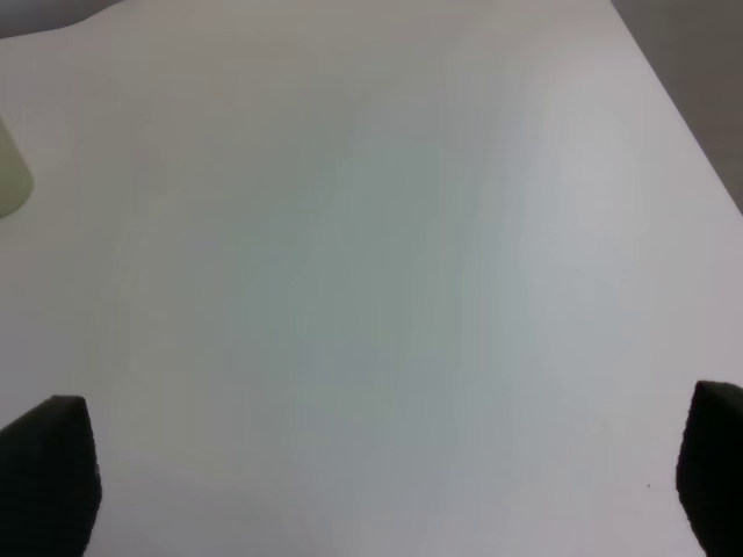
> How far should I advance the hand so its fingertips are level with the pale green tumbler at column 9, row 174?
37.0cm.
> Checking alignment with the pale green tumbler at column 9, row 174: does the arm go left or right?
Left.
